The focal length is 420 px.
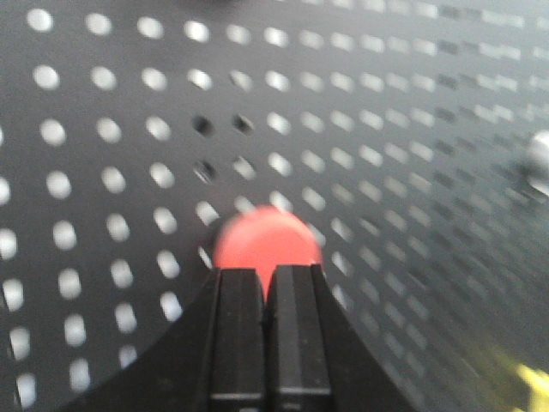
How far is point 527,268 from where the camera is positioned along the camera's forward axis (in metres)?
0.26

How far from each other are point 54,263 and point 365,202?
0.13 metres

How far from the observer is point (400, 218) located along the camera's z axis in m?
0.20

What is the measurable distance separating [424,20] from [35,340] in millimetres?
199

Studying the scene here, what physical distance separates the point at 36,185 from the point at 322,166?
0.347 feet

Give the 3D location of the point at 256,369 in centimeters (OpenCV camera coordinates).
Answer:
(-0.2, 3.2, 7.6)

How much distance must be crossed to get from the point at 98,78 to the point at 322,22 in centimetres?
8.8

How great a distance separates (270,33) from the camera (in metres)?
0.16

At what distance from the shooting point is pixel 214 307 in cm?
9.0

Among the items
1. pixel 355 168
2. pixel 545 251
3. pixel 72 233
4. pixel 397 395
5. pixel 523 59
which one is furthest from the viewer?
pixel 545 251

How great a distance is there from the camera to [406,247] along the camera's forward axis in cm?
21.0

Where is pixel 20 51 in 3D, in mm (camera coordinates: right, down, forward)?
(-71, -40, 123)

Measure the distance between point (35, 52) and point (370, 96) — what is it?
0.13 meters

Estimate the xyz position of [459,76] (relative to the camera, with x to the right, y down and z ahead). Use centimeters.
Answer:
(9.4, -5.4, 20.7)

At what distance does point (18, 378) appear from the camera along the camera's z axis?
0.13 m

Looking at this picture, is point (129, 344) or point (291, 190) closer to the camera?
point (129, 344)

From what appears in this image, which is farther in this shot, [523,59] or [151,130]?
[523,59]

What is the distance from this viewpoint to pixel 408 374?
0.23 metres

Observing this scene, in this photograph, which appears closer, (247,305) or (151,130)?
(247,305)

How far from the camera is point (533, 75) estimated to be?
23.4 centimetres

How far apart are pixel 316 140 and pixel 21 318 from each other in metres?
0.12

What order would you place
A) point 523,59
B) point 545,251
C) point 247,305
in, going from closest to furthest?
point 247,305, point 523,59, point 545,251

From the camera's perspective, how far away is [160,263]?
0.15 metres
